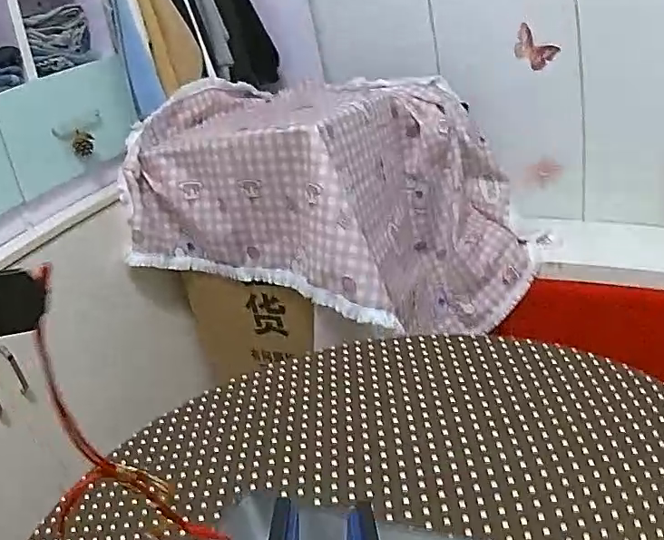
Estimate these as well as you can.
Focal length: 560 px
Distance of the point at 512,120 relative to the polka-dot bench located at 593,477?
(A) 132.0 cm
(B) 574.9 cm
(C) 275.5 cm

A

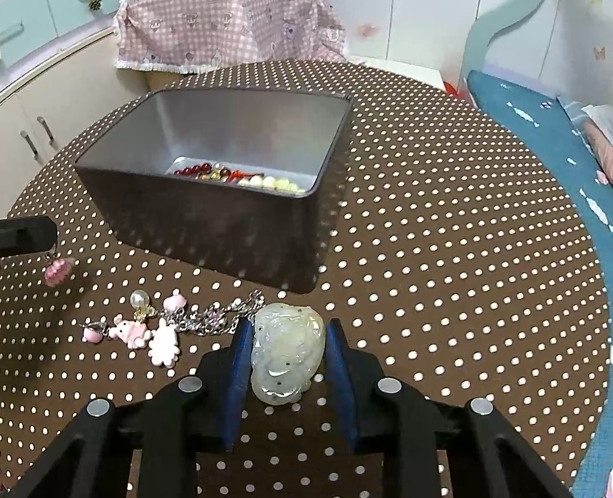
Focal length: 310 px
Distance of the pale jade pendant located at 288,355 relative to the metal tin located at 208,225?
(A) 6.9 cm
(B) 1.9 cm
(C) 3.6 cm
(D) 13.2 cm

A

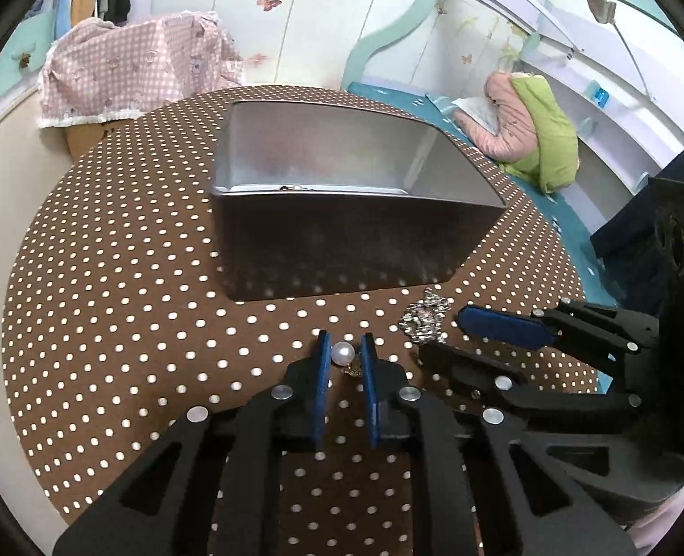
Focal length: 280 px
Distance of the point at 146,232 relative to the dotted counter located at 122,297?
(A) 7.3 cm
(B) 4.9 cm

B

